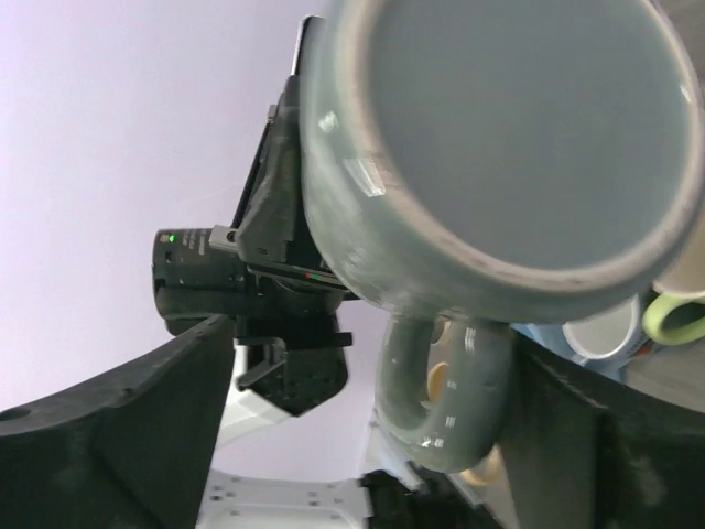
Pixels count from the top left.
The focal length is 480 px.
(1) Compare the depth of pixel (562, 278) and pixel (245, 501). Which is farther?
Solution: Pixel (245, 501).
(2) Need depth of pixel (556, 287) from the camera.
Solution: 3.8 inches.
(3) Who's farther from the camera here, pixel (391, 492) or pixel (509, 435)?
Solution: Pixel (391, 492).
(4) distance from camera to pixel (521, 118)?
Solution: 3.9 inches.
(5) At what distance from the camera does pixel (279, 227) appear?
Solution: 7.6 inches.
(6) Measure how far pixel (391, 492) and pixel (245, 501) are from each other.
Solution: 7.0 inches.
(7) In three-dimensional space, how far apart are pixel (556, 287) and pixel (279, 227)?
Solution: 4.8 inches.
